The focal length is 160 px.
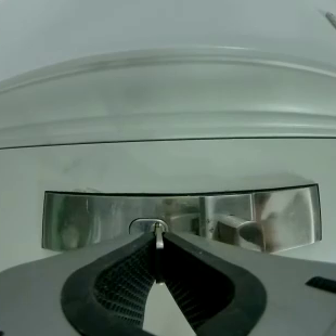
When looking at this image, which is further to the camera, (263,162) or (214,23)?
(214,23)

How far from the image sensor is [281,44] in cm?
18.7

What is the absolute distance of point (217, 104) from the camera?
0.17 m

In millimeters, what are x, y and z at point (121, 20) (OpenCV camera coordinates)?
(-73, -242, 204)

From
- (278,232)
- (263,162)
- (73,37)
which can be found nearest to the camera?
(278,232)

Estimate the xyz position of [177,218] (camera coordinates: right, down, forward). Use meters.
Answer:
(0.009, 0.047, 0.151)

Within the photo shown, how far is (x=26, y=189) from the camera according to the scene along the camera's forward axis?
16.9 centimetres

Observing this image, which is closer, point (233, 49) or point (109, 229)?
point (109, 229)

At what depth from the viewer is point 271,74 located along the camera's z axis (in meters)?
0.17

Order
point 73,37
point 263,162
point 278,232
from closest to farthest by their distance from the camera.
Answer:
point 278,232 → point 263,162 → point 73,37

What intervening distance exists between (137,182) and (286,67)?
23.9cm

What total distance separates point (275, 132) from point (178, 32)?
19.0 cm

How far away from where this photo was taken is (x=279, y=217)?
15.2cm

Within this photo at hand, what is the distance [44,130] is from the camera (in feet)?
0.58

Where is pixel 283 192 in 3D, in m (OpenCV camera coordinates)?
(0.124, 0.028, 0.158)

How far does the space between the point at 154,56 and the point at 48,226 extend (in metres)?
0.24

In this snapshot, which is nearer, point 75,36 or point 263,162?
point 263,162

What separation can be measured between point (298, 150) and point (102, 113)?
243mm

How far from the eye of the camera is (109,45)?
0.598ft

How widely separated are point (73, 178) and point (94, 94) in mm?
102

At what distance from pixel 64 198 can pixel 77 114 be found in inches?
4.00

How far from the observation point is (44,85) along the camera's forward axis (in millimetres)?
172

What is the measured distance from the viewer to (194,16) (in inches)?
8.03
